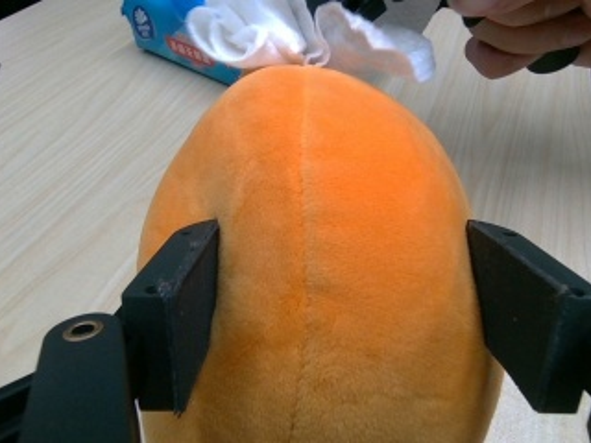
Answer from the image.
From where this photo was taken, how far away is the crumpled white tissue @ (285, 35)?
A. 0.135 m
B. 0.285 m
A
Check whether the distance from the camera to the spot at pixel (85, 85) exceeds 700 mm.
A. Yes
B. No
B
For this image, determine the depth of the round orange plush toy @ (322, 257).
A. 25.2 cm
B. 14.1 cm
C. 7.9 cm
C
